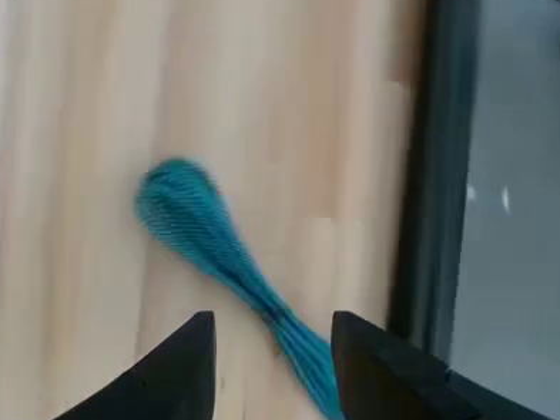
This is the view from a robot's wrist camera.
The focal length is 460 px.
fingertip distance (the black frame rail):
17.4 centimetres
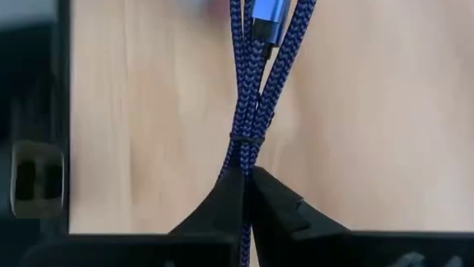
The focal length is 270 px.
fingertip distance (the metal plug seen at (269, 12)):
6.1 centimetres
